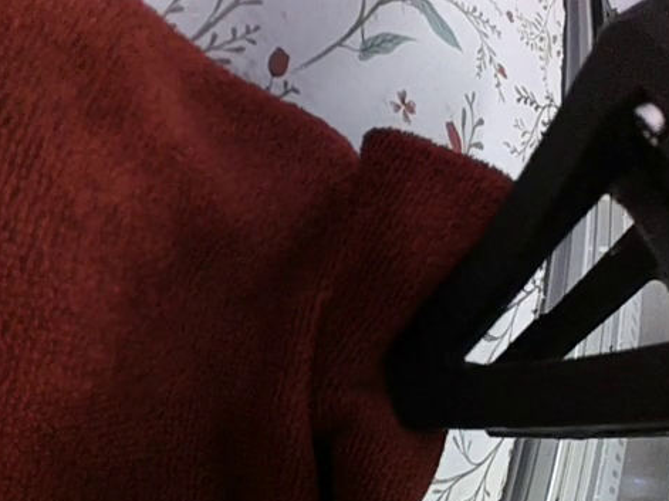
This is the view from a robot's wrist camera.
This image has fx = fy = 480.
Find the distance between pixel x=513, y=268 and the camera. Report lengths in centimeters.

About 7.4 cm

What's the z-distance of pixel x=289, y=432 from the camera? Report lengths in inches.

About 3.0 in

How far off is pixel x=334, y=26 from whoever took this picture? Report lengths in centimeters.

About 12.0 cm

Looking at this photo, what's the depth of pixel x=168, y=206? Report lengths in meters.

About 0.069 m

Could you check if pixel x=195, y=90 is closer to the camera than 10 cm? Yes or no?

Yes

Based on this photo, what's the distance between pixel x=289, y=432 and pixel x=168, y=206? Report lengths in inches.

About 1.6 in

